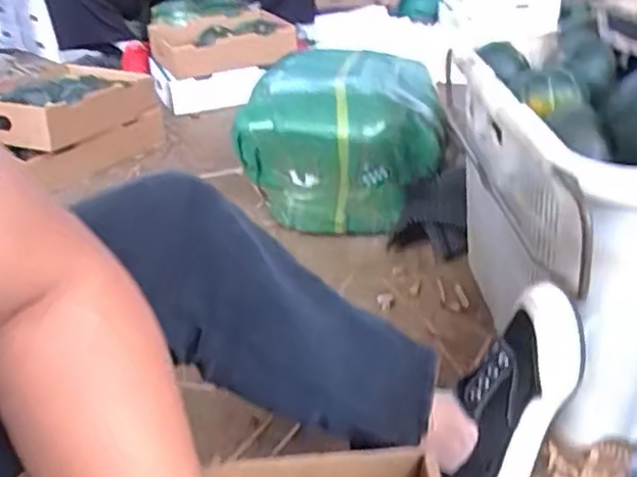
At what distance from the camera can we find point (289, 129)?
101.2cm

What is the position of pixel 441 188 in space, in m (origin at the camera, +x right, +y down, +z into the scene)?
(0.202, -0.083, 1.082)

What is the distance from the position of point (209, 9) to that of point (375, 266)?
43.16 inches

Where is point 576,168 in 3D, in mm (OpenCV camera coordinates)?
(221, -61, 559)

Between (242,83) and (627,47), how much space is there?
1.075m

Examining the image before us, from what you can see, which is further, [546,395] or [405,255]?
[405,255]

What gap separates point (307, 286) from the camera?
55.8 cm

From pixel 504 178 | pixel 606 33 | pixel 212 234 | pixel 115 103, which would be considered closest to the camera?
pixel 212 234

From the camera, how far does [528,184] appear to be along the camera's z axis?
2.164 feet

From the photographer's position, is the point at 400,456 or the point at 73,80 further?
the point at 73,80

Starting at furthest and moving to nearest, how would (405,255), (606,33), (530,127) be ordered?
(405,255) > (606,33) > (530,127)

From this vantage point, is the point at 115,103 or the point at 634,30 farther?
the point at 115,103

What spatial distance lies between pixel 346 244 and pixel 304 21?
1.154 m

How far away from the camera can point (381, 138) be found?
1.002m

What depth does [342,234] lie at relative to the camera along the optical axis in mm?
1107

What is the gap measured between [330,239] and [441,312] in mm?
238

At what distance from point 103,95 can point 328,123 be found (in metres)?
0.630

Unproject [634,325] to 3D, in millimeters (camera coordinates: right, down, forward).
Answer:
(308, 85, 636)

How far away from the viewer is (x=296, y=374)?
55.3 centimetres

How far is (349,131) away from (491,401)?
1.620ft

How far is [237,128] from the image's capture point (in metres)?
1.048

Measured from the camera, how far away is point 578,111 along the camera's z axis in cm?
61.6

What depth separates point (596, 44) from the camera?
2.575ft
